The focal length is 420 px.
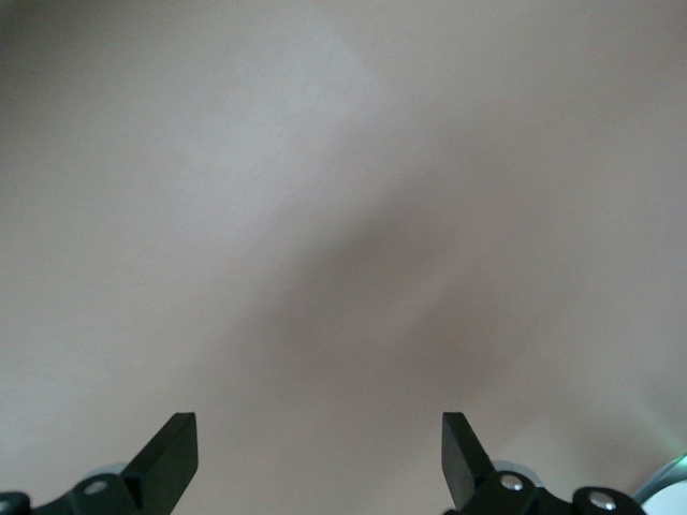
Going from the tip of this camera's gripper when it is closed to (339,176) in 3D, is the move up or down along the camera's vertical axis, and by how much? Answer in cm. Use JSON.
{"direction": "up", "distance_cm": 14.4}

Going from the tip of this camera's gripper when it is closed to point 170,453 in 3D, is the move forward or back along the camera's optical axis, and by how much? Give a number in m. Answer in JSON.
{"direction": "back", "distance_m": 0.035}

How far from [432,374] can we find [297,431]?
0.162 metres

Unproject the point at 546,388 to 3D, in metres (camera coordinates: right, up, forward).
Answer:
(0.227, -0.144, 0.470)

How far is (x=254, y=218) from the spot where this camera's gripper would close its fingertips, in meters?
0.271

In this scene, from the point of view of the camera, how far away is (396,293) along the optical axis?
0.432 m

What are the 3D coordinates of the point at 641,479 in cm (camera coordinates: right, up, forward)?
(35.6, -26.2, 49.9)

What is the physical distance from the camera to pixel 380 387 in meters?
0.458

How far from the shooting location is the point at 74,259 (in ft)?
1.309

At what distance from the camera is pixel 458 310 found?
443 millimetres

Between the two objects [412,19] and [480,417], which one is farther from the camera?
[480,417]

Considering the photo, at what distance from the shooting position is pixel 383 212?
408 mm

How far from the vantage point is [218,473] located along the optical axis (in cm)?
46.1

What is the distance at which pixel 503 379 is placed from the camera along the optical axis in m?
0.465

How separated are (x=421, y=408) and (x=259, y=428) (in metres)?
0.181

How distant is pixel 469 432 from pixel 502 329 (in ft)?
1.138

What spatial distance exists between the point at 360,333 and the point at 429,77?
26.0cm

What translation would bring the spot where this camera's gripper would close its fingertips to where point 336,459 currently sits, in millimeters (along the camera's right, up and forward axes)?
(-1, -164, 309)

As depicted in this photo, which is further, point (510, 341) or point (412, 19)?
point (510, 341)

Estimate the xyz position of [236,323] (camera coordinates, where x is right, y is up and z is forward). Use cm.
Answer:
(-11.3, -6.3, 42.7)

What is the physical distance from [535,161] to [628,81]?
119 millimetres

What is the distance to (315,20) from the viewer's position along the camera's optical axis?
0.369 meters

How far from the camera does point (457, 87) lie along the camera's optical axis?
38.5cm

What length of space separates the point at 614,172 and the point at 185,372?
0.489 meters

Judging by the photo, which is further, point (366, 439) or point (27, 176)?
point (366, 439)
